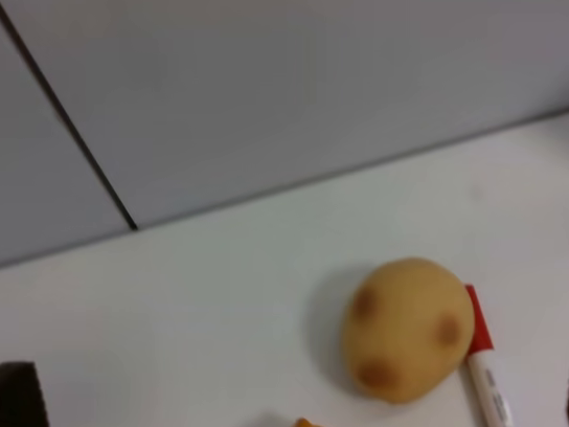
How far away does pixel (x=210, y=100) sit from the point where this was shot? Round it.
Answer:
0.35 meters
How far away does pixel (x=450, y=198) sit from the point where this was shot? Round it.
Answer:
0.43 meters
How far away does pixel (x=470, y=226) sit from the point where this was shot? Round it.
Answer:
0.42 meters
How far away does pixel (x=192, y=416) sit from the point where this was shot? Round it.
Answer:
0.35 meters
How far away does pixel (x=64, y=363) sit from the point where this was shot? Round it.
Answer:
0.37 meters
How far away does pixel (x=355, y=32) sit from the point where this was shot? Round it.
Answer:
0.34 meters
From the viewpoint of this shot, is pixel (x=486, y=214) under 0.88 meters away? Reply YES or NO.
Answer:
YES
